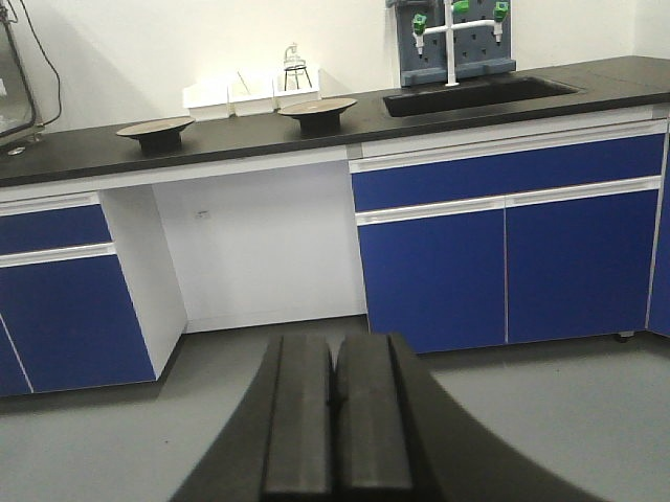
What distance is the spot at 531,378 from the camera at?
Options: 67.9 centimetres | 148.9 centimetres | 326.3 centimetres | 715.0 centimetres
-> 148.9 centimetres
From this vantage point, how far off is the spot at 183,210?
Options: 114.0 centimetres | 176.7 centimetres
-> 176.7 centimetres
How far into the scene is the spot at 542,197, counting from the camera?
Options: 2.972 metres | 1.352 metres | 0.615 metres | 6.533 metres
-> 1.352 metres
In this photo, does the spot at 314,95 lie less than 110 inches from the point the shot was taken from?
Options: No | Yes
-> Yes
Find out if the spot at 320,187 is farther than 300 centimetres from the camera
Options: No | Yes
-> No
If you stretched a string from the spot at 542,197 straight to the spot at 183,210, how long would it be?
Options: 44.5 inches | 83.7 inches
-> 44.5 inches
